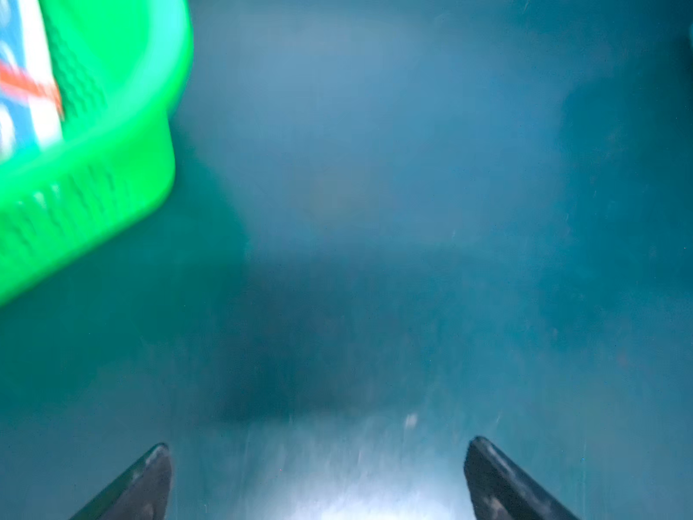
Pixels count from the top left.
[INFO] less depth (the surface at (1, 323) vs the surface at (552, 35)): The surface at (1, 323)
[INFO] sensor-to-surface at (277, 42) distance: 245 millimetres
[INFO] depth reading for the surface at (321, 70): 246 millimetres
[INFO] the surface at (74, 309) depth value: 158 millimetres
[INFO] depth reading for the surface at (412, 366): 190 millimetres
